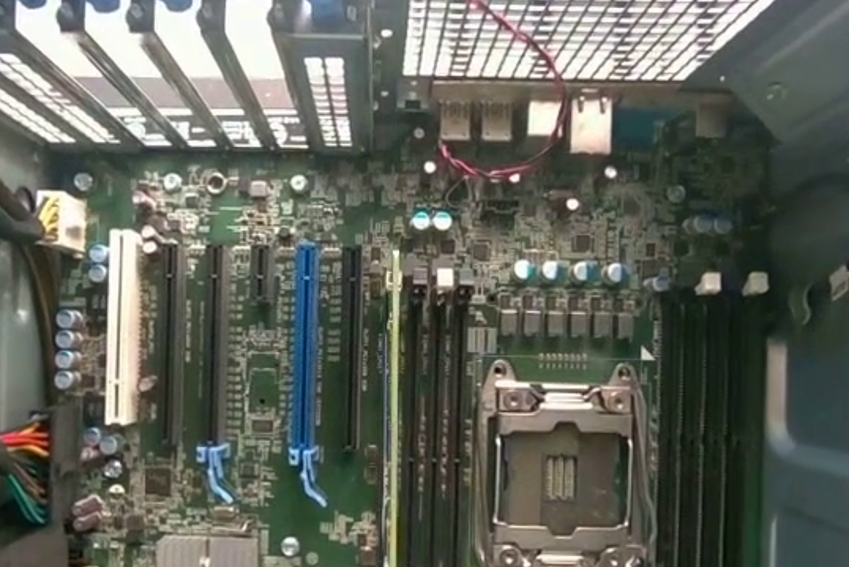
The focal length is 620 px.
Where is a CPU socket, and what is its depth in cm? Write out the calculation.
Location: (556, 473)
Edges: (473, 474), (644, 478)
Size in the image = sqrt((644 - 473)^2 + (478 - 474)^2) = 171 px
Actual size ≈ 7.7 cm
Distance = focal length * actual size / size in the image = 620 * 7.7 / 171 = 27.9 cm
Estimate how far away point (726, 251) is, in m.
0.28
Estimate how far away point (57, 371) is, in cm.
28.4
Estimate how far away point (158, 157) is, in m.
0.29
